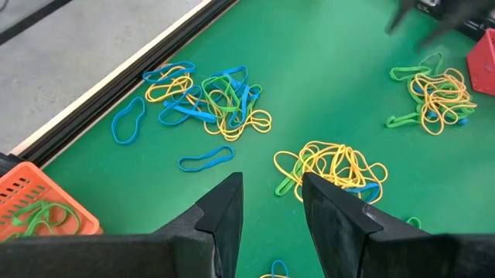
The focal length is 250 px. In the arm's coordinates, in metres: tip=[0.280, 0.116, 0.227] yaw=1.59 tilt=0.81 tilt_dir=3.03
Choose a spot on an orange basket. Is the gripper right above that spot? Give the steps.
Orange basket: pixel (28, 186)
Where the gripper would land: (232, 235)
Gap right in the image ~ -0.232 m
Gap up in the image ~ 0.043 m
Image right, in the arm's axes = (cos(yaw), sin(yaw)) = (cos(1.59), sin(1.59)) = (-0.019, 1.000)
Image up, in the arm's axes = (-sin(yaw), cos(yaw)) = (-1.000, -0.019)
Move = gap right * image right + gap up * image up = -0.232 * (-0.019, 1.000) + 0.043 * (-1.000, -0.019) = (-0.039, -0.233) m
Goal = tip + move = (0.280, 0.116) + (-0.039, -0.233) = (0.241, -0.117) m
Distance to move = sqrt((-0.039)**2 + (-0.233)**2) = 0.236 m
Lined up (within 0.02 m)? 0.236 >= 0.02, so no
